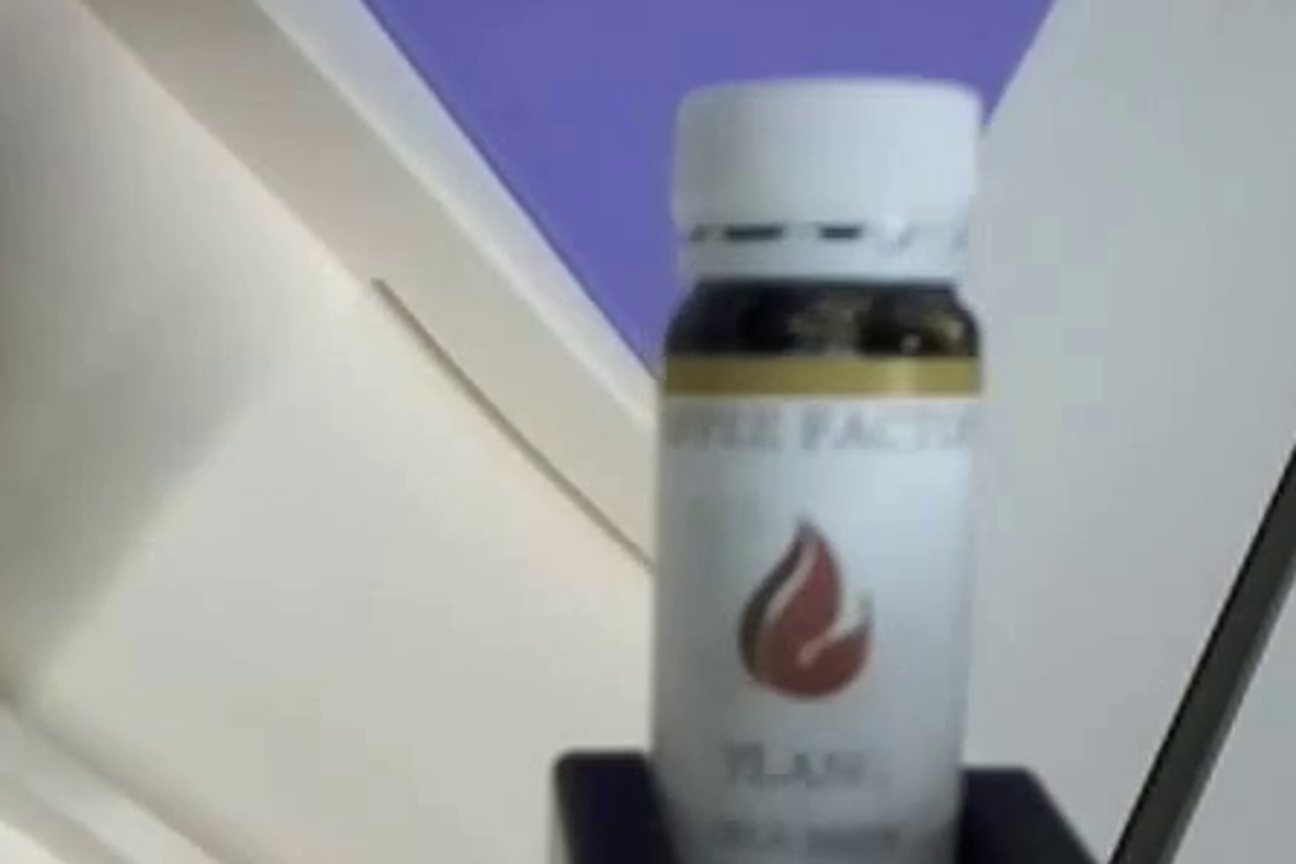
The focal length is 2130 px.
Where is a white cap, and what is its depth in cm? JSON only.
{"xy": [819, 160], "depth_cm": 14.7}
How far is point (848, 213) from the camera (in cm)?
14.8
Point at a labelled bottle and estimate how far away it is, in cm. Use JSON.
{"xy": [819, 378], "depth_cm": 14.8}
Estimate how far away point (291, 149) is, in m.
0.273
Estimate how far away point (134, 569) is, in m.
0.269
